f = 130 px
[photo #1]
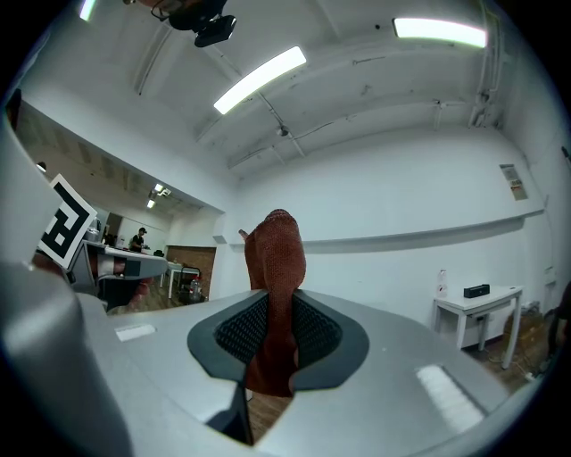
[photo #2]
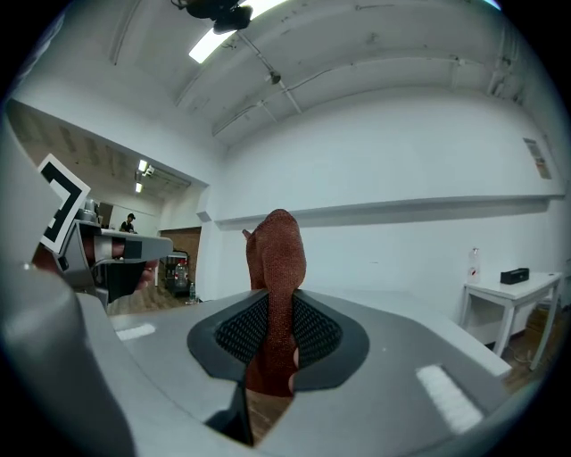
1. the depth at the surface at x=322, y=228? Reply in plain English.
1.26 meters from the camera.
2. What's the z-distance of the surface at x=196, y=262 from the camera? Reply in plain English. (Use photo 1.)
Around 3.14 meters.
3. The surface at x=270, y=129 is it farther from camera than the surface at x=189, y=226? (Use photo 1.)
No
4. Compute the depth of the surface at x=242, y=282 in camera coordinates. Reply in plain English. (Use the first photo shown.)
The depth is 2.15 meters.
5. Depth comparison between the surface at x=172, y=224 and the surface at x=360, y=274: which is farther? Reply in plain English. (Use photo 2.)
The surface at x=172, y=224, I'd say.
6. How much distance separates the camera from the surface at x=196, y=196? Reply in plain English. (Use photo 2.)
Close to 2.79 meters.
